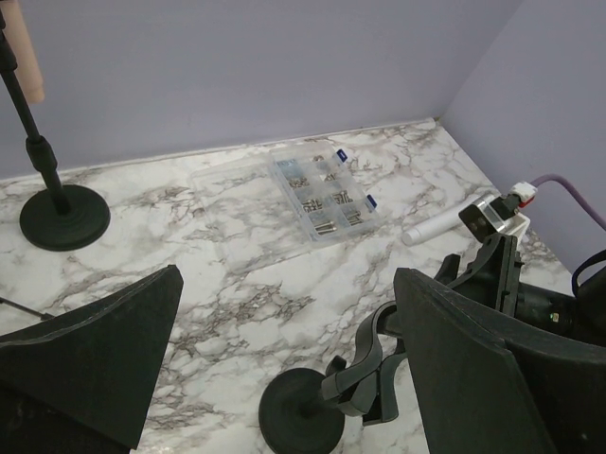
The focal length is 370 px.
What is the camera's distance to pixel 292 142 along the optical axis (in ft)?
2.48

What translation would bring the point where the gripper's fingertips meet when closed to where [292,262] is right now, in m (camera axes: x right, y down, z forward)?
(-0.015, 0.031, 0.443)

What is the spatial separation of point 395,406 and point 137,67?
515mm

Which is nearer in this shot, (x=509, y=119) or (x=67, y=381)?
(x=67, y=381)

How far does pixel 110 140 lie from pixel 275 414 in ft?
1.55

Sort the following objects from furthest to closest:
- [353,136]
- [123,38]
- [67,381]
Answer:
[353,136] → [123,38] → [67,381]

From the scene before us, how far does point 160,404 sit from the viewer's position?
43.1 centimetres

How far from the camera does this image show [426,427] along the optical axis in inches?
4.47

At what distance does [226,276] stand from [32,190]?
12.29 inches

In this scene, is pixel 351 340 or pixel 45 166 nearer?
pixel 45 166

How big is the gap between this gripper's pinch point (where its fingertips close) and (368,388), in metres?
0.17

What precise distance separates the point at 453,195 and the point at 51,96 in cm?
73.2

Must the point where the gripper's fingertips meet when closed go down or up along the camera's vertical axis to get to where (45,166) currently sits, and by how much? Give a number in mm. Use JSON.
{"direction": "up", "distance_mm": 95}

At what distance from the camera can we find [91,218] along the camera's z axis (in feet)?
1.72

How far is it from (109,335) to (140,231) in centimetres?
49.7

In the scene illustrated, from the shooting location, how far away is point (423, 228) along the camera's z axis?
0.68 m

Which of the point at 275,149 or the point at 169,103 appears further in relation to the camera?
the point at 275,149

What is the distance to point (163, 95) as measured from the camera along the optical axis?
55.5 cm

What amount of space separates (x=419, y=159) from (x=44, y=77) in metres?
0.70

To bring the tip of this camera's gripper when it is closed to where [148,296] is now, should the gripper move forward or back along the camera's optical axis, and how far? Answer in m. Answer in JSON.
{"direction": "back", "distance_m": 0.031}

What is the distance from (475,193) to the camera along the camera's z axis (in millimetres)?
828

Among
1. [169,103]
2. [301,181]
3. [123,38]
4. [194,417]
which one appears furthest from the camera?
[301,181]

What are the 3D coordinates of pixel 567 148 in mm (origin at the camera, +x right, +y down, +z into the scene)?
(534, -170, 747)

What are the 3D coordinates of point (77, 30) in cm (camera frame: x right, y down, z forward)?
(-27.0, -23.7, 43.3)

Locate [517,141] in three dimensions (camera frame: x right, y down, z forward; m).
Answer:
(0.479, -0.204, 0.830)

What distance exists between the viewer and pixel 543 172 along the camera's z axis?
0.80 meters

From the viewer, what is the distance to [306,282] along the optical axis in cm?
57.9
